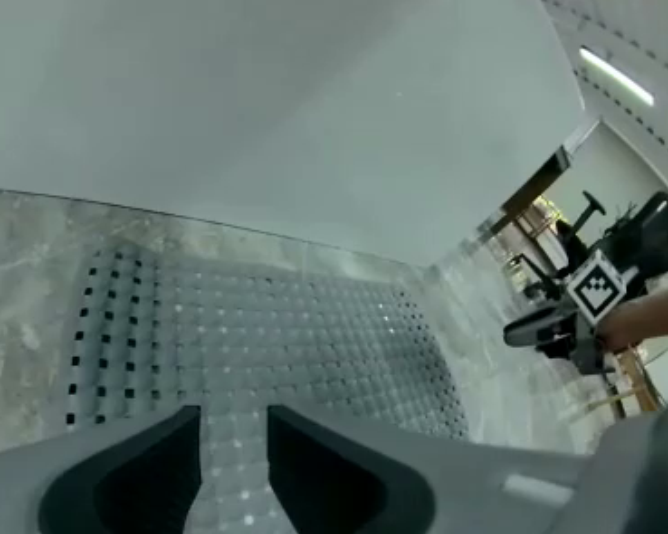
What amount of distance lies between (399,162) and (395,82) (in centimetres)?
13.9

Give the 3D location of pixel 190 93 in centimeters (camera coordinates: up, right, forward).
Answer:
(20.2, -14.6, 24.8)

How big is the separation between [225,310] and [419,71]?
411mm

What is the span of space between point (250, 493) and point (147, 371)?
0.168m

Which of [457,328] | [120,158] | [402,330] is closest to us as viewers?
[120,158]

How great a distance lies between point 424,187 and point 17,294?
2.151ft

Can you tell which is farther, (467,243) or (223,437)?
(467,243)

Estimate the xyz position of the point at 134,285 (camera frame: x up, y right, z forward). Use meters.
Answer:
(-0.021, -0.231, 0.261)

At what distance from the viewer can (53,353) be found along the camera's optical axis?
0.544 ft

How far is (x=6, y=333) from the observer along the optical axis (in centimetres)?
13.6

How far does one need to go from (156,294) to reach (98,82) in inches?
10.23

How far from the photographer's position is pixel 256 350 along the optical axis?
0.325m

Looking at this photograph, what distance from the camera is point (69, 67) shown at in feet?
0.508

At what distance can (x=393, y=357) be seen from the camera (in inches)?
19.32

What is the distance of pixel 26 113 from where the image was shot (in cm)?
15.3

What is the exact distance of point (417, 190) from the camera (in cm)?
53.4

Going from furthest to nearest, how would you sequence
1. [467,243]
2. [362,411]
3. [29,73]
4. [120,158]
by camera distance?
1. [467,243]
2. [362,411]
3. [120,158]
4. [29,73]

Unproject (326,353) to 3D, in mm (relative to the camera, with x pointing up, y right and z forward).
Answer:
(-127, -7, 397)

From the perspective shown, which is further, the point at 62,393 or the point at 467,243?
the point at 467,243

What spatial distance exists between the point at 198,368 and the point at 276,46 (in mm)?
370

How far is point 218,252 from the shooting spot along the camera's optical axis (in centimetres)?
38.6

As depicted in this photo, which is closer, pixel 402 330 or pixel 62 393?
pixel 62 393

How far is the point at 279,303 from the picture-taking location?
39.8 centimetres
